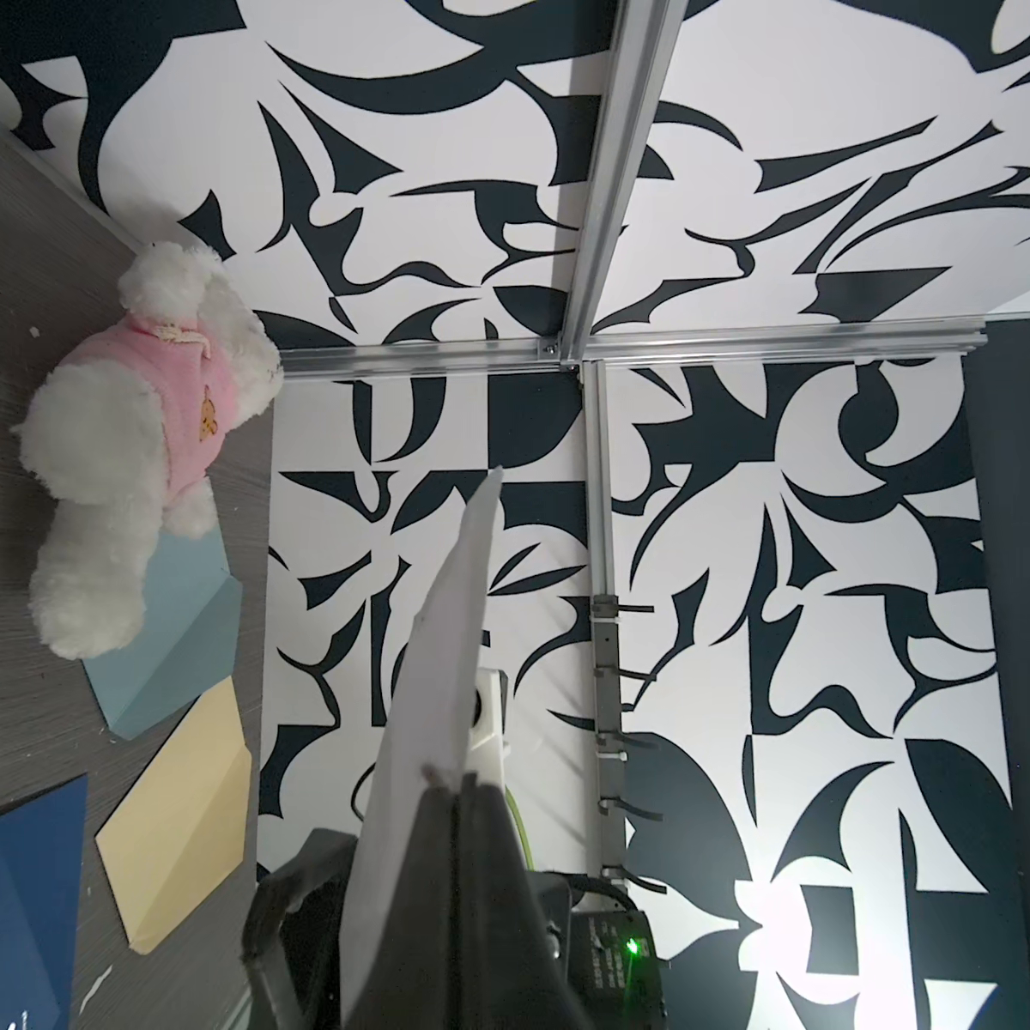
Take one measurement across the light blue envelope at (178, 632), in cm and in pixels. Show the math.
True span ≈ 21.1 cm
Opposite edges: (115, 736), (226, 555)
Apparent span = sqrt((226 - 115)^2 + (736 - 555)^2) = 212 px
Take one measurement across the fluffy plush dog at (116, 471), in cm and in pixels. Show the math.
True span ≈ 26.6 cm
Opposite edges: (29, 587), (244, 302)
Apparent span = sqrt((244 - 29)^2 + (587 - 302)^2) = 357 px
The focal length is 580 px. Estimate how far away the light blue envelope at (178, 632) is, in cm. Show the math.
Depth = focal length * true span / apparent span = 580 * 21.1 / 212 = 57.7 cm
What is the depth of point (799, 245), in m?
0.58
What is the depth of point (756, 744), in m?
0.73
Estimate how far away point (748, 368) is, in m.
0.79
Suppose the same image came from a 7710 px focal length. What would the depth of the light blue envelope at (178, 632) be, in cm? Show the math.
Depth = focal length * true span / apparent span = 7710 * 21.1 / 212 = 767.4 cm
